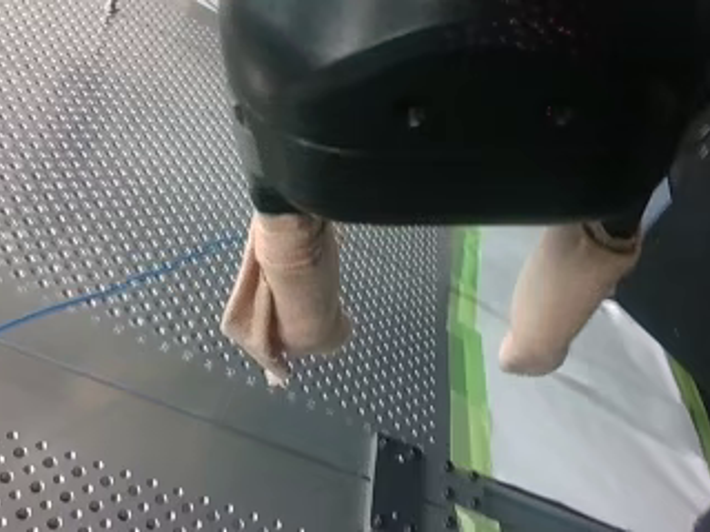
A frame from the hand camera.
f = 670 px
Query: Can you estimate how far the surface at (187, 134) is from the surface at (604, 455)?
Result: 636 millimetres
Query: Give the depth of the surface at (271, 404) relative to the camera.
Result: 607 millimetres
Query: At what distance from the camera does the surface at (586, 446) appear?
Result: 793 millimetres
Query: Given the surface at (260, 490) and the surface at (604, 455), return the one closer to the camera.
Result: the surface at (260, 490)
Query: Please determine how far apart the surface at (107, 207) and the surface at (409, 468) are.
Result: 387 millimetres
Query: Range to the surface at (107, 207)?
Result: 679 millimetres
Query: quick check: the surface at (409, 468) or the surface at (187, 134) closer to cam?
Result: the surface at (409, 468)
